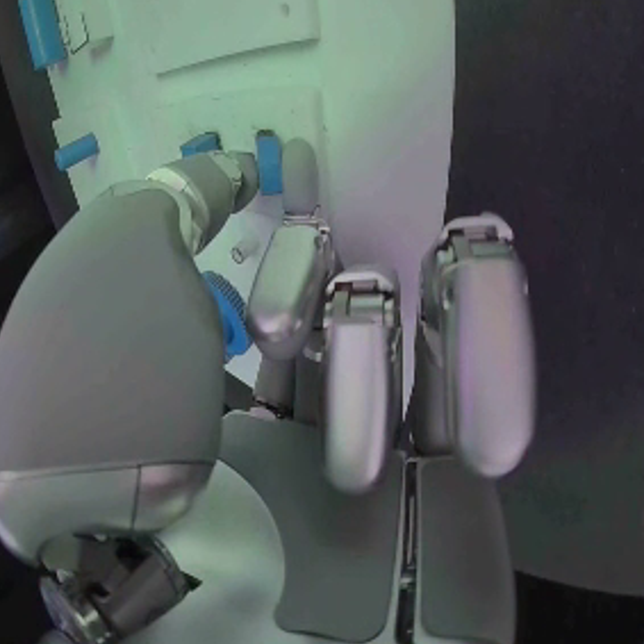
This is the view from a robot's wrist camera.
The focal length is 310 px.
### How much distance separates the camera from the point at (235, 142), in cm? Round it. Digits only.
13

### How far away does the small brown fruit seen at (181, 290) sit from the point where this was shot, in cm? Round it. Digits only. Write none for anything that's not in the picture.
none

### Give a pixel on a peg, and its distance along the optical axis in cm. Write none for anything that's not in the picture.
(271, 162), 12 centimetres

